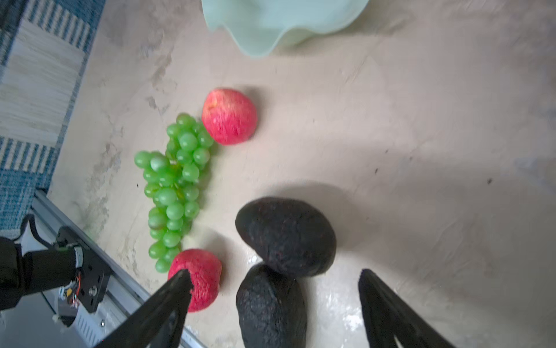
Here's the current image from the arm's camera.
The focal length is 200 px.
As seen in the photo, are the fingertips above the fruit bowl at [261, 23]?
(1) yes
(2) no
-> 2
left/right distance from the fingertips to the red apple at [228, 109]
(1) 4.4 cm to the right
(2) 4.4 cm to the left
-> 2
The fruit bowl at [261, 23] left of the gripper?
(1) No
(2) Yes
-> 2
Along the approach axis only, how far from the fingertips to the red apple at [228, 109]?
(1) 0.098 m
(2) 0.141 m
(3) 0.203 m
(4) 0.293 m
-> 2
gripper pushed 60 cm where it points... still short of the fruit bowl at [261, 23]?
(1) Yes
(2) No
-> 2
